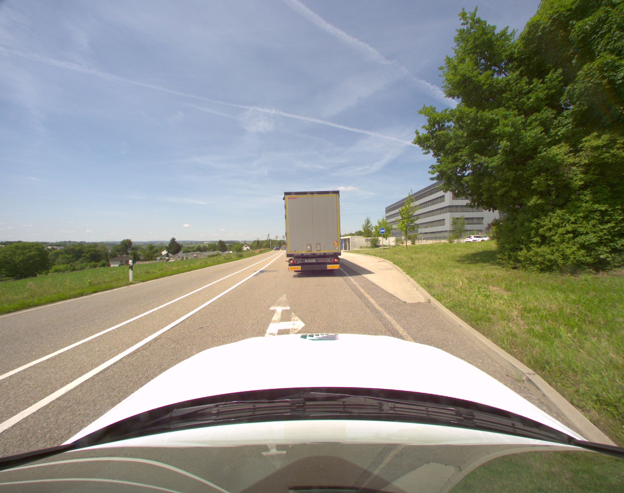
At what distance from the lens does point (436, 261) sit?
42.3 ft

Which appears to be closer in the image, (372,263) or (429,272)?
(429,272)

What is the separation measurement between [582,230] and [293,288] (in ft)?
30.6

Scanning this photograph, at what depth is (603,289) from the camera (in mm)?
5426

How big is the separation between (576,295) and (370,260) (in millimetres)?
16320

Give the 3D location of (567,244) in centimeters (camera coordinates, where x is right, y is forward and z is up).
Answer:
(791, 737, 2)

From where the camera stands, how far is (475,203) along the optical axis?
36.6 ft

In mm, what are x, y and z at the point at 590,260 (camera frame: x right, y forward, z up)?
(8341, 7096, -466)

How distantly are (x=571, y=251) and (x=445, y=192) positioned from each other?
6.90 metres

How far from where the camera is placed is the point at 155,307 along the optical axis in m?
6.21

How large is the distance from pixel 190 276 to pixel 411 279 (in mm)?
11940

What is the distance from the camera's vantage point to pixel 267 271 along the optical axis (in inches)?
550

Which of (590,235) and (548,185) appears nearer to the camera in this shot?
(590,235)

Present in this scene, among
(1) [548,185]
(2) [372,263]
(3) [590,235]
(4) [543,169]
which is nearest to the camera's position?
(3) [590,235]

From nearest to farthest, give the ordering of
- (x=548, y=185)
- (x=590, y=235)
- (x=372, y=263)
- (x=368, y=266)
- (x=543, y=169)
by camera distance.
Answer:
(x=590, y=235) → (x=543, y=169) → (x=548, y=185) → (x=368, y=266) → (x=372, y=263)

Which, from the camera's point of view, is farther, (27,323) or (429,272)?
(429,272)

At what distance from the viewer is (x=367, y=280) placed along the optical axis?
9636 mm

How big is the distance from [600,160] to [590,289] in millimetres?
4099

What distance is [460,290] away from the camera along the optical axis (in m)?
6.32

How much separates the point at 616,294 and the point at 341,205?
26.6 ft

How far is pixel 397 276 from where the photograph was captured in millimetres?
10427

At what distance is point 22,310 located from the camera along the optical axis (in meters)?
6.64

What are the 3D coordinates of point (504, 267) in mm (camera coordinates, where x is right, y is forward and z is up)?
(7389, 9153, -869)
